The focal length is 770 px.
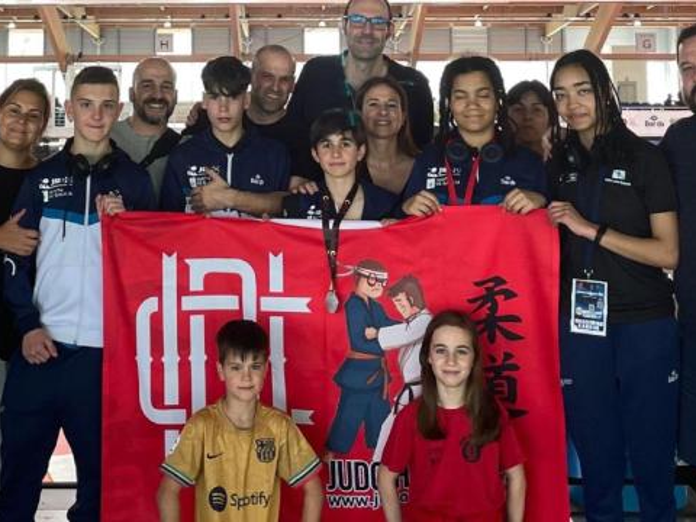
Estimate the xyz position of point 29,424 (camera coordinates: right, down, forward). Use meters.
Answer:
(-1.16, 0.60, 2.86)

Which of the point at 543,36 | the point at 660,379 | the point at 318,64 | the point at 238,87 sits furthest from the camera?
the point at 543,36

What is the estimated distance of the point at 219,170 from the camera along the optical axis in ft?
10.2

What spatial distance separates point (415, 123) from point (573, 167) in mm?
1159

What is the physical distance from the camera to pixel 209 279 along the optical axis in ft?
9.98

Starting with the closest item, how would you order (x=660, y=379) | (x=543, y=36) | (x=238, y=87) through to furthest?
(x=660, y=379) → (x=238, y=87) → (x=543, y=36)

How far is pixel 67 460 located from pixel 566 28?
62.8 ft

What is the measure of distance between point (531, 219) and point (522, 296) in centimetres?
29

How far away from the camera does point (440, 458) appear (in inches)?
103

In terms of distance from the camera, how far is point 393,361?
2.94m

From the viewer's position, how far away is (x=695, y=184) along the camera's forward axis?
2609 mm

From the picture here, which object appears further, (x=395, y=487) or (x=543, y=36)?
(x=543, y=36)

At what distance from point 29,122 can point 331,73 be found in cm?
143

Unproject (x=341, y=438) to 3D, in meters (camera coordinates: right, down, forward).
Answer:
(-0.02, 0.68, 2.95)

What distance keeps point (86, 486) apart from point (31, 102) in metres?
1.51

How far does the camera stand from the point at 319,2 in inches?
406

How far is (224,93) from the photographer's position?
3093 mm

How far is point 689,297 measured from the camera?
2.64 metres

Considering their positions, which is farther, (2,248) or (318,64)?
(318,64)

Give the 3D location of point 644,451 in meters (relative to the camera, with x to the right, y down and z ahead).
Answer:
(1.04, 0.67, 2.63)

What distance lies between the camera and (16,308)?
293 centimetres

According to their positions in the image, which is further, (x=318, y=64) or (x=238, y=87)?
(x=318, y=64)

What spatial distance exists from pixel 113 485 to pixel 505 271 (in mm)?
1693
